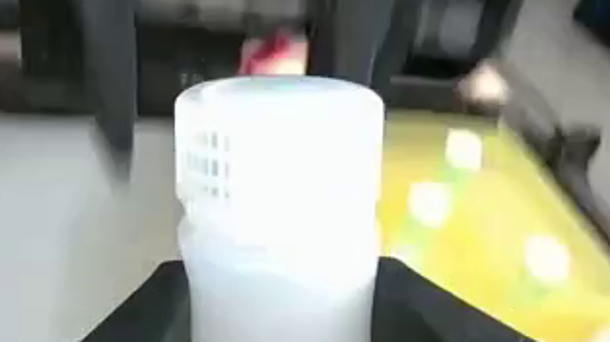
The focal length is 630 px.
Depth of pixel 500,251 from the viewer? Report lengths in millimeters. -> 510 mm
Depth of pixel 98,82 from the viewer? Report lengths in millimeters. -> 131 mm
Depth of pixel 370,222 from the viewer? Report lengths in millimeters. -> 99 mm
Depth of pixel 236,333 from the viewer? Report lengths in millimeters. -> 95 mm
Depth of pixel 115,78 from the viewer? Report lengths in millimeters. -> 130 mm
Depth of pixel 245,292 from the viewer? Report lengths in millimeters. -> 92 mm
